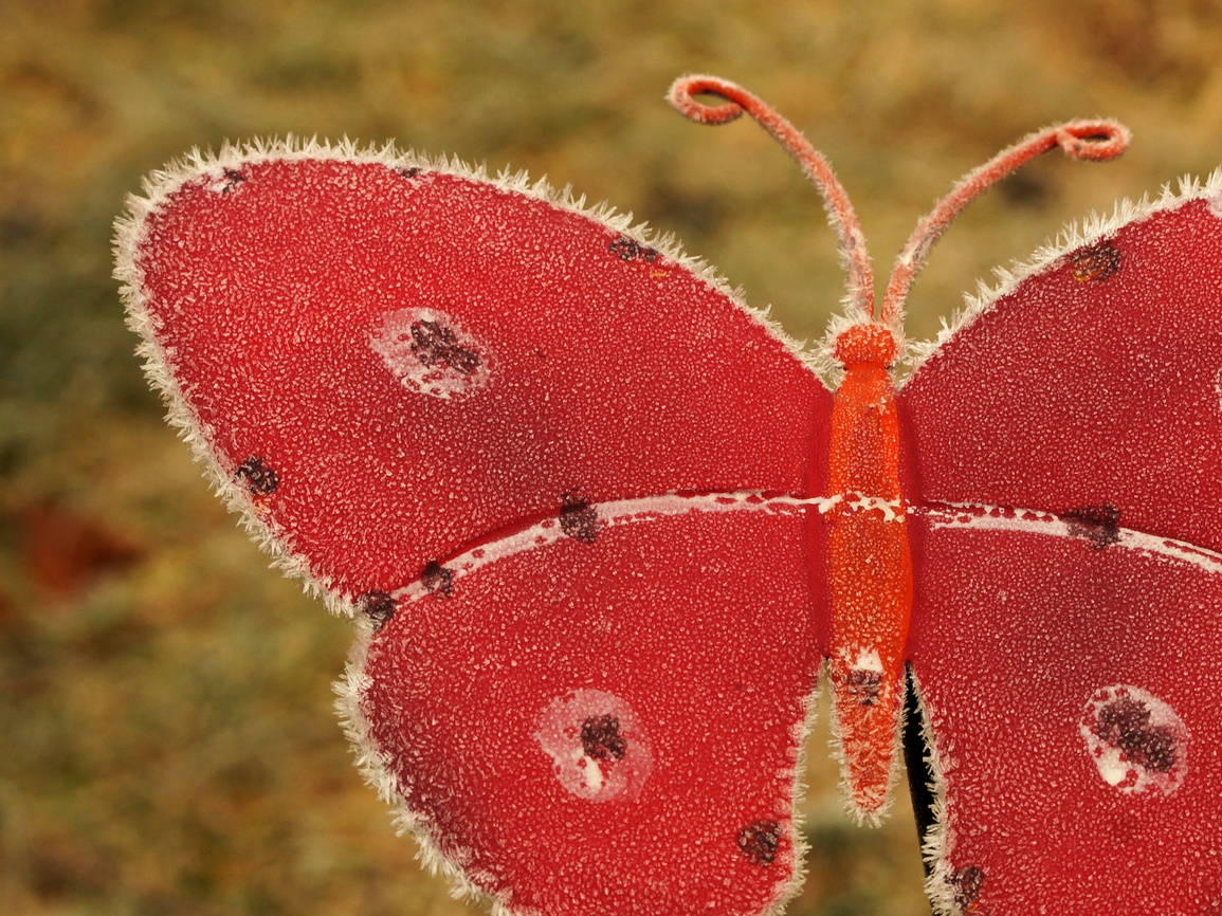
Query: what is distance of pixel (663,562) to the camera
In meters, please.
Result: 0.253 meters
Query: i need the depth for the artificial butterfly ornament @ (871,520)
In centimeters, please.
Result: 25.3 centimeters
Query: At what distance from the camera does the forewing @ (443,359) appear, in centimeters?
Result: 25.3 centimeters
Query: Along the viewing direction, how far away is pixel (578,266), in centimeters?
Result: 25.9 centimeters
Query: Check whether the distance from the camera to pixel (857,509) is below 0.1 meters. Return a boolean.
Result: false
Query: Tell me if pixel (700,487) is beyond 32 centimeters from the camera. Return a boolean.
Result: false
